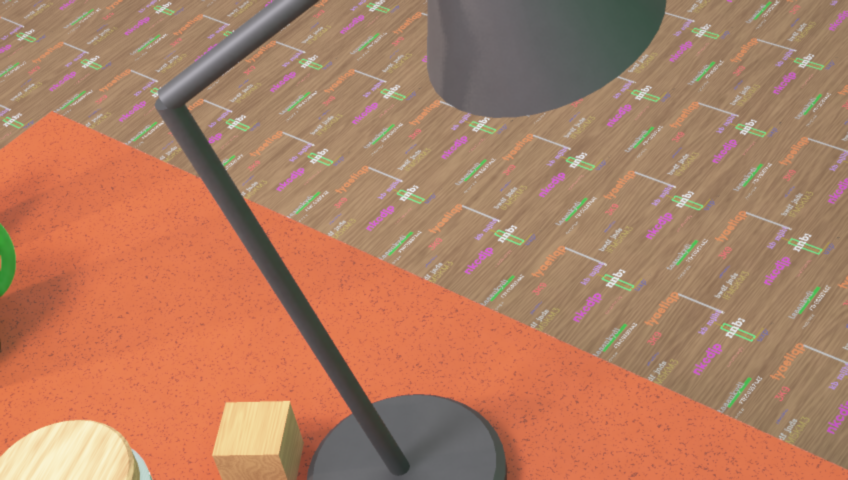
The z-distance from the camera to the point at <550, 59> is 0.60 m.
In this image, the depth of the cube at <258, 442> is roughly 0.82 m.
The camera sees the point at <219, 459> at a depth of 0.83 m.
